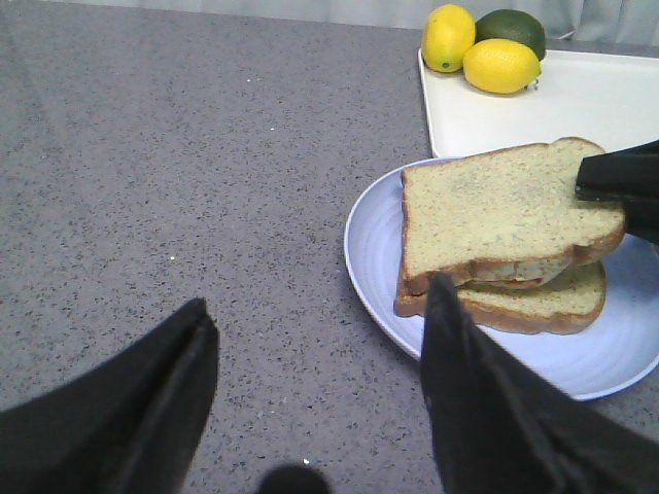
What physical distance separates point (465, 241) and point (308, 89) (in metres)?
0.32

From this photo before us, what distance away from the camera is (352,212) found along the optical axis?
379 millimetres

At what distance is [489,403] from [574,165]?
304 millimetres

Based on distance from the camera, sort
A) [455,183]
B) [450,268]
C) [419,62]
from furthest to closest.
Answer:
1. [419,62]
2. [455,183]
3. [450,268]

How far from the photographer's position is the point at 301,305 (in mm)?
354

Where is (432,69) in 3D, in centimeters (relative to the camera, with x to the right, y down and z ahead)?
(12.5, -18.8, 61.6)

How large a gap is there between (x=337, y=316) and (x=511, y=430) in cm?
27.3

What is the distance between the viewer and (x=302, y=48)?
2.136 feet

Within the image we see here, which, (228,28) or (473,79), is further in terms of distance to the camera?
(228,28)

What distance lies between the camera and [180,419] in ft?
0.30

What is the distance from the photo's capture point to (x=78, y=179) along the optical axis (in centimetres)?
44.1

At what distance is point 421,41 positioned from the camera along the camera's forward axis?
68.3 cm

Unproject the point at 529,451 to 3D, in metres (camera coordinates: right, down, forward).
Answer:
(0.028, 0.032, 0.072)

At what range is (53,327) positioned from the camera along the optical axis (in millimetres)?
331

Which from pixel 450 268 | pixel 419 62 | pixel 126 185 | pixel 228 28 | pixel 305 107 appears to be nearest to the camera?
pixel 450 268

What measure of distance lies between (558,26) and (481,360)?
74.1 centimetres

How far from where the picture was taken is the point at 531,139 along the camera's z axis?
20.54 inches

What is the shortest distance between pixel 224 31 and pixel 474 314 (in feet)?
1.71

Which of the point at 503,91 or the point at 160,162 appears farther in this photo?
the point at 503,91

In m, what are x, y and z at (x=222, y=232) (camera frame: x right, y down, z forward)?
(-0.086, 0.006, 0.403)

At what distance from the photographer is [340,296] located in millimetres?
361

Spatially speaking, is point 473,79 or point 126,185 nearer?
point 126,185

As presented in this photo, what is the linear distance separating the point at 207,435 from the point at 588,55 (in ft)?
2.10
